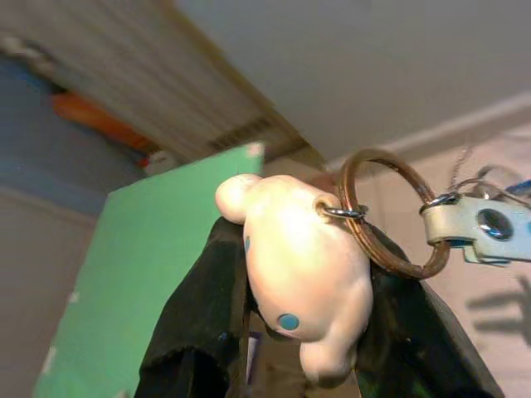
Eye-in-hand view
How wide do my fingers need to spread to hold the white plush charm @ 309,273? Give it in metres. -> 0.023 metres
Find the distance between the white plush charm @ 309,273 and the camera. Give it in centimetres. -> 6.2 centimetres
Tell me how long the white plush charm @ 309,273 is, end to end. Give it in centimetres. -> 4.4 centimetres
